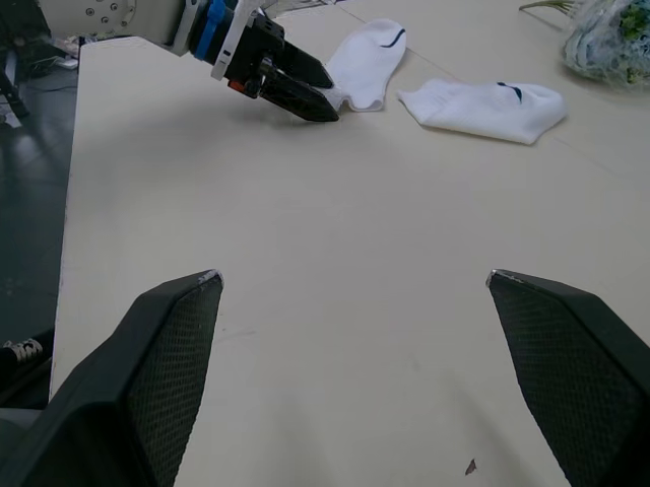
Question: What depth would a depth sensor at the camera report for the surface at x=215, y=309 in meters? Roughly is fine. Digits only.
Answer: 0.10

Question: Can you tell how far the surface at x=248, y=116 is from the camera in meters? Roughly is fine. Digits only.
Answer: 0.38

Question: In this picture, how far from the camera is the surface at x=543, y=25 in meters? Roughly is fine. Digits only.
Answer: 0.54

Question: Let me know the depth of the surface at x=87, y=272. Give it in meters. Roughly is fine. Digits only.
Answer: 0.24

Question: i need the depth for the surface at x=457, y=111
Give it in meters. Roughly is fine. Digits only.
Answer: 0.35

